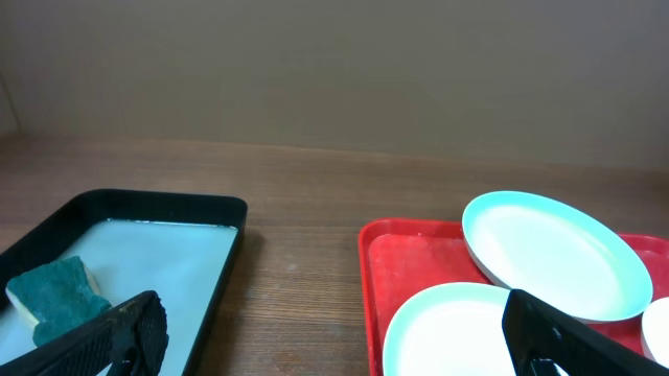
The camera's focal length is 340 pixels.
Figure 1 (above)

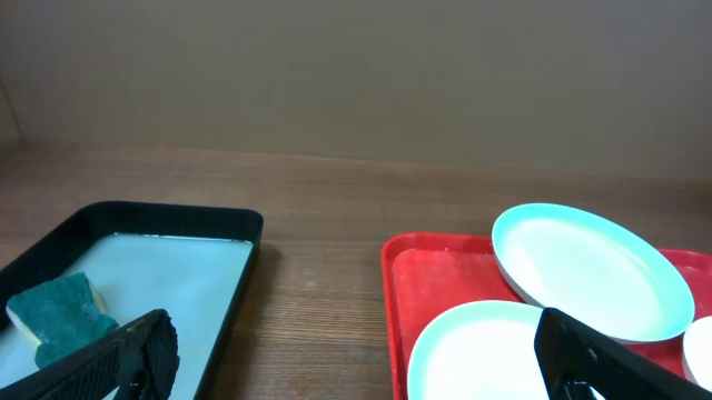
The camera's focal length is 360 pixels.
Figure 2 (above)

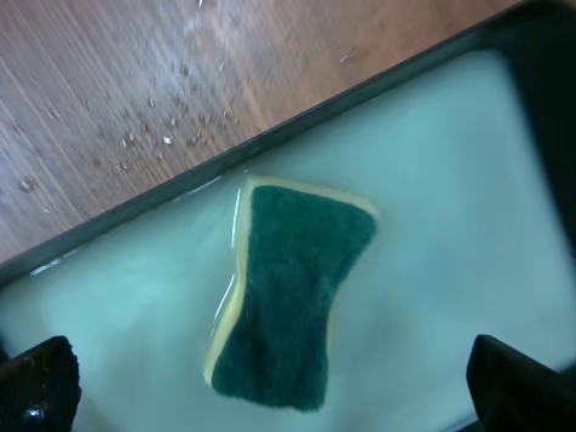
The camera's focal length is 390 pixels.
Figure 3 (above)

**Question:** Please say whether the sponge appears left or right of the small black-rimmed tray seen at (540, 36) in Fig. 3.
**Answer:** Left

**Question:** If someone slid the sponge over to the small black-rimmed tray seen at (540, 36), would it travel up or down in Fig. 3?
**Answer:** Up

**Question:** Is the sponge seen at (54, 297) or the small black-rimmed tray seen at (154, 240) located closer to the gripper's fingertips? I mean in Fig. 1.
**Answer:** The sponge

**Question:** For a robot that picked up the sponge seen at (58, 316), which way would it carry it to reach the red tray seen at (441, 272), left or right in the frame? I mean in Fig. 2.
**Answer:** Right

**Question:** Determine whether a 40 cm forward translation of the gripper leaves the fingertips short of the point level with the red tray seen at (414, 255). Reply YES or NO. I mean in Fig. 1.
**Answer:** NO

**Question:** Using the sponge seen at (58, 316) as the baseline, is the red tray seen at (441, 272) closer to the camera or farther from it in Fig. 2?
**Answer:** Farther

